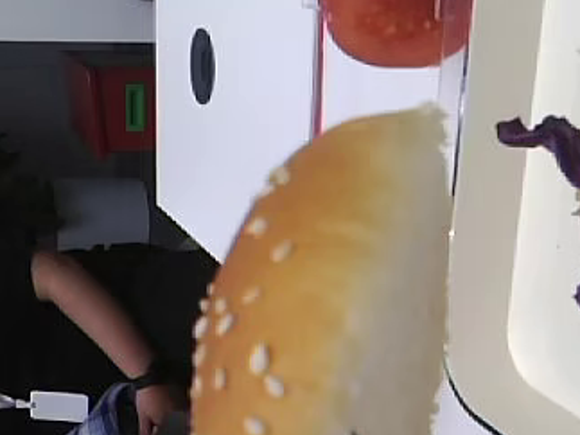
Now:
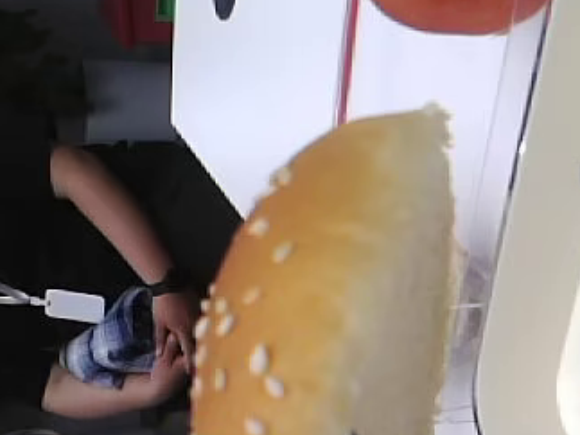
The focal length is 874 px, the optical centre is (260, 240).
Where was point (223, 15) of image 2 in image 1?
[202, 100]
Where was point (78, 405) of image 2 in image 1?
out of view
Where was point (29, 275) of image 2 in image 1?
[13, 380]
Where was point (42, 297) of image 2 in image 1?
[26, 399]
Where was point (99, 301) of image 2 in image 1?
[83, 399]
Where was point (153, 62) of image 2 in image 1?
[120, 177]
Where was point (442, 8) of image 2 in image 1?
[391, 47]
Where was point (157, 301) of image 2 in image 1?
[140, 395]
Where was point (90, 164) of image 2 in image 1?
[70, 267]
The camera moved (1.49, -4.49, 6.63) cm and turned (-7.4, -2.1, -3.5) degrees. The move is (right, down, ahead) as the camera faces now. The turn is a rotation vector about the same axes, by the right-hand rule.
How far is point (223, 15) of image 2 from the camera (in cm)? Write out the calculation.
Match in image 1: (202, 100)
Lens distortion: small
With the camera's turn undone = (202, 100) rotated by (7.4, 2.1, 3.5) degrees = (245, -21)
Shift in y = -21 − 15 = -36 px
Pixels from centre = -21 − 240 = -261 px
Depth = (focal length × move down − pixels from centre × move ahead) / shift = (874 × (-4.49) − (-261) × 6.63) / (-36) = (-3924.26 − (-1730.43)) / (-36) = -2193.83 / (-36) = 60.9 cm
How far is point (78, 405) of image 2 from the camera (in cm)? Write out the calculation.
Match in image 1: out of view, so can't triangulate
Depth ≈ 163.6 cm
